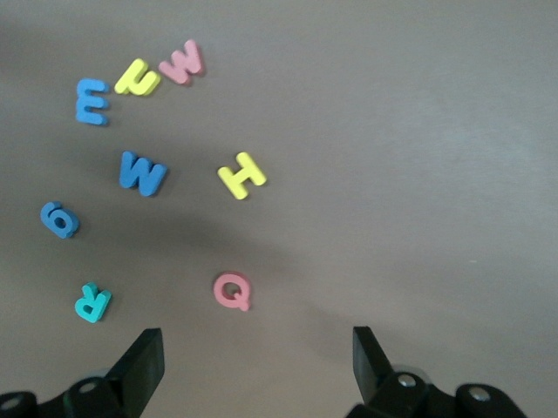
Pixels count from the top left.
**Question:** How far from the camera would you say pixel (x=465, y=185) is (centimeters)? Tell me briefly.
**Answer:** Pixel (x=465, y=185) sits about 28 cm away.

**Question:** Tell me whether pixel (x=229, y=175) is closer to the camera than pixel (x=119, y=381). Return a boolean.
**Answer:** False

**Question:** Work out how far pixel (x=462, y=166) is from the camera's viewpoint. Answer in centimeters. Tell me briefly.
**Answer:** The depth is 27 cm.

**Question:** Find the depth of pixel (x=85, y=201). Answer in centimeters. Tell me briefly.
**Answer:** Roughly 31 cm from the viewpoint.

